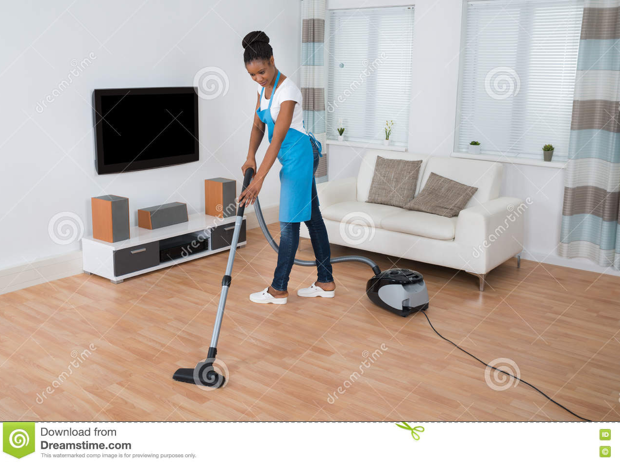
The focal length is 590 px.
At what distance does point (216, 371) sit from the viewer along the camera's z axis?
270 cm

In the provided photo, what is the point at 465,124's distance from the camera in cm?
497

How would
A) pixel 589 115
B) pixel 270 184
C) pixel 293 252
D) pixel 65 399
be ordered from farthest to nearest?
1. pixel 270 184
2. pixel 589 115
3. pixel 293 252
4. pixel 65 399

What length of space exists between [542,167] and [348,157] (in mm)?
1909

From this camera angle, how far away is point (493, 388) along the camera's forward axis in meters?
2.60

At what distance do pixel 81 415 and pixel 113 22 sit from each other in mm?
2802

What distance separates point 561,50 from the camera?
14.5 ft

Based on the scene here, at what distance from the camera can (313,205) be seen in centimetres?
352

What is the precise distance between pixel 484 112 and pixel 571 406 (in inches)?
117

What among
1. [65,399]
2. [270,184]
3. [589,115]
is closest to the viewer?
[65,399]

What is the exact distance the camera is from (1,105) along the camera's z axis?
3.50m

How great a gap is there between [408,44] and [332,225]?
1959 millimetres

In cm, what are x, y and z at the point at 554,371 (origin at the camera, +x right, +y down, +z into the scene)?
(116, 66, 278)

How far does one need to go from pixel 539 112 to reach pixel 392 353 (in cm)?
265

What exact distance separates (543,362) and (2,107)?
11.0 feet

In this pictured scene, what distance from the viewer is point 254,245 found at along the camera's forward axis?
4897mm

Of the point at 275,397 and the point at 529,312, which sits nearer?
the point at 275,397

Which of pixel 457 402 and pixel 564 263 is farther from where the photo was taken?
pixel 564 263

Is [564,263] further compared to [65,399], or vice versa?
[564,263]

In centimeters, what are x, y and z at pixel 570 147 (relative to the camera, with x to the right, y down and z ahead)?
(191, -62, 429)

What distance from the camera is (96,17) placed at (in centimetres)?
392

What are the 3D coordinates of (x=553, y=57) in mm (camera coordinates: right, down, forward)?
(1847, -1329, 4453)

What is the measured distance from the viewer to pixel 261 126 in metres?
3.39
